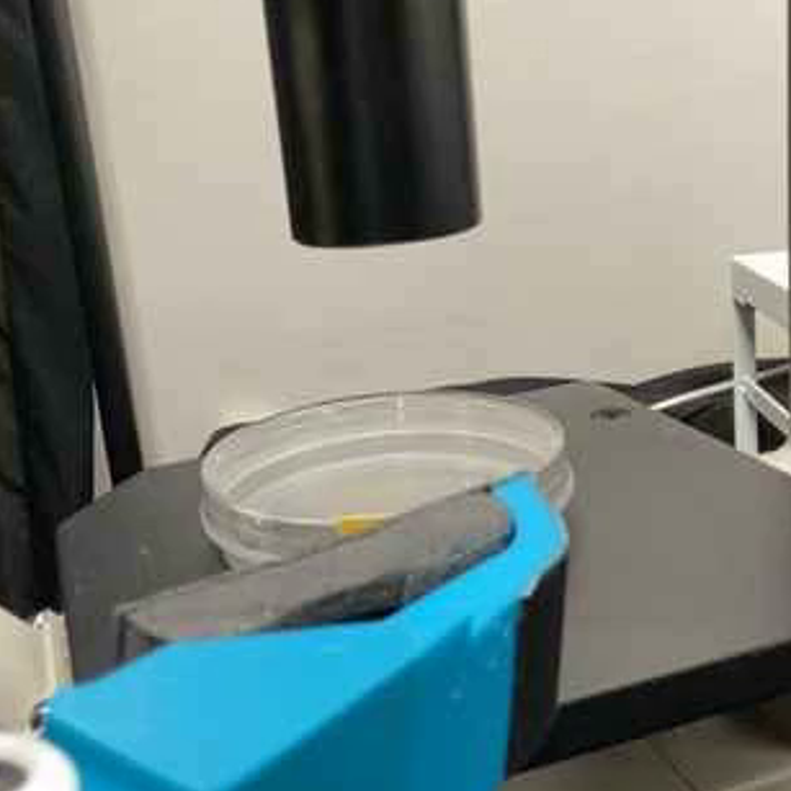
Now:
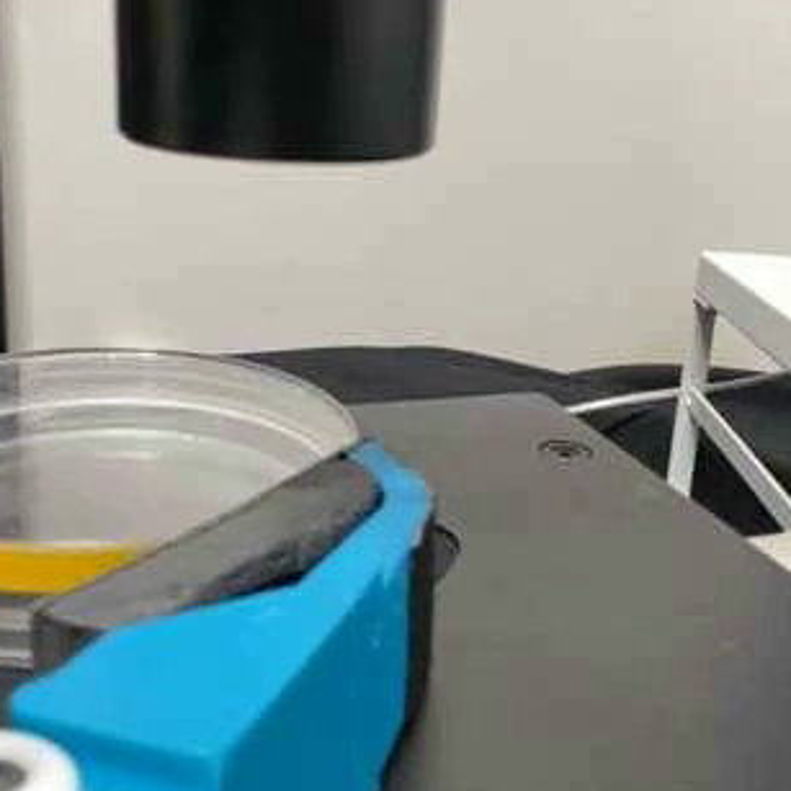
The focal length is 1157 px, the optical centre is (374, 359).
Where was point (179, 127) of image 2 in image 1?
[331, 233]
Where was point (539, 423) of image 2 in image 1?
[592, 400]
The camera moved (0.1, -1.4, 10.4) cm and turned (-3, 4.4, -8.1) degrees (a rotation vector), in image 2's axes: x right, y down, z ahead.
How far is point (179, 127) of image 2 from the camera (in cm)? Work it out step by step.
Same point in image 1: (331, 233)
Lens distortion: small
Without the rotation = (331, 233) rotated by (3, -4.4, 8.1) degrees = (264, 159)
Parallax in x = 264 - 179 = 85 px
Pixels from centre = 264 - 374 = -110 px
Depth = (focal length * move right - pixels from centre * move ahead) / parallax = (1157 * 0.1 - (-110) * 10.4) / 85 = (115.7 - (-1144)) / 85 = 1259.7 / 85 = 14.8 cm
